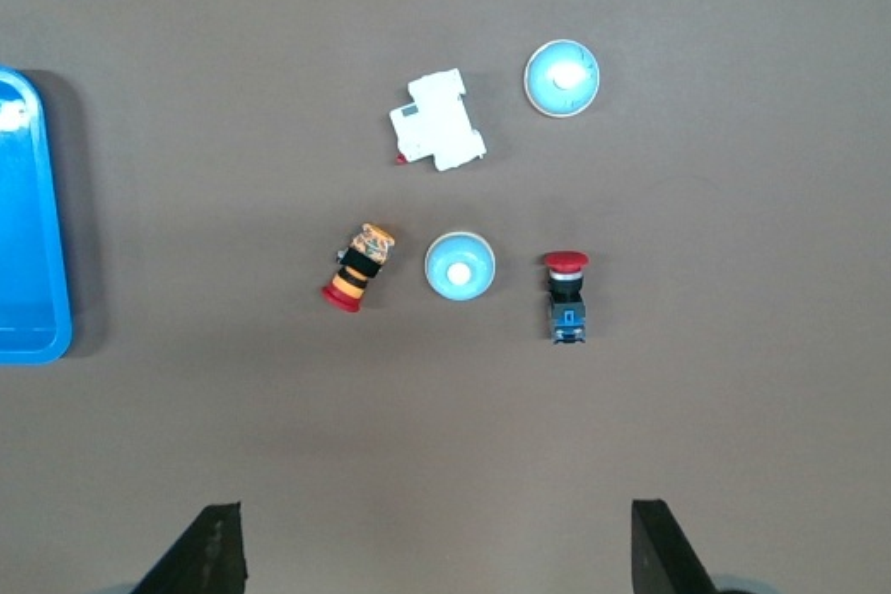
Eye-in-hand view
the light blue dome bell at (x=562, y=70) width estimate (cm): 6.1
